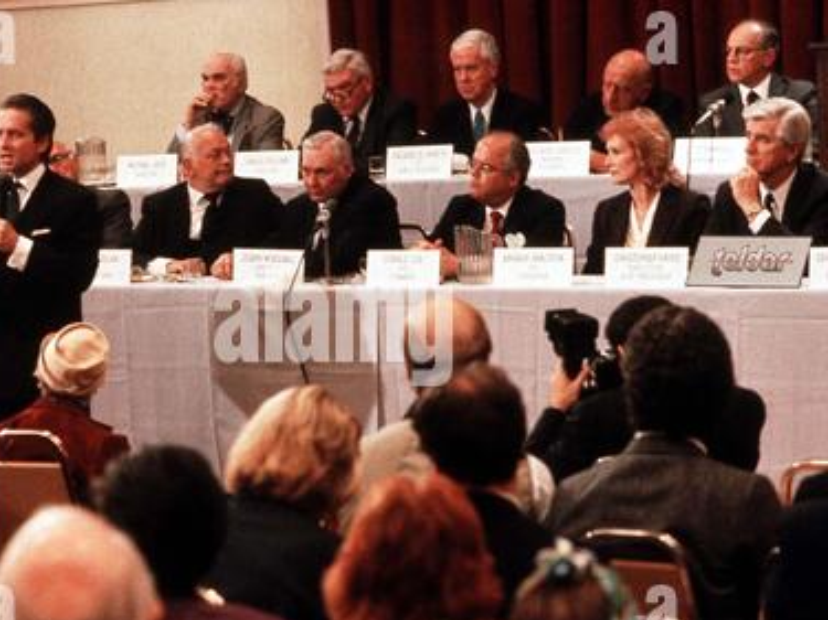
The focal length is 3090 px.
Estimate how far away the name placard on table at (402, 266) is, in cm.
1008.6
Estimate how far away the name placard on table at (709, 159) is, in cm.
1197.1
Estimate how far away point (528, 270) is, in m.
9.890
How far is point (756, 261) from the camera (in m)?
9.493
